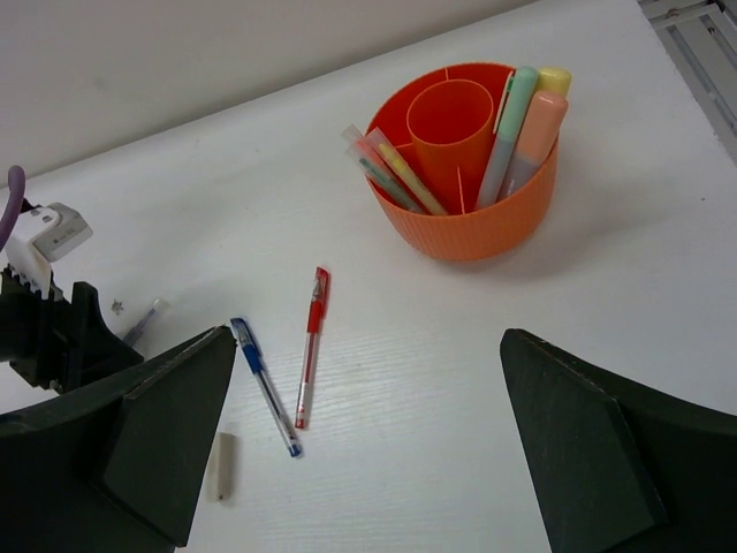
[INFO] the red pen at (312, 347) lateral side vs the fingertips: left
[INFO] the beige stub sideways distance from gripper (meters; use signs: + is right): -0.118
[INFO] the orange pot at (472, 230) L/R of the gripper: right
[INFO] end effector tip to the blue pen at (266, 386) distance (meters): 0.281
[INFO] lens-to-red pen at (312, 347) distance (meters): 0.407
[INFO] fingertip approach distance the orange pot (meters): 0.159
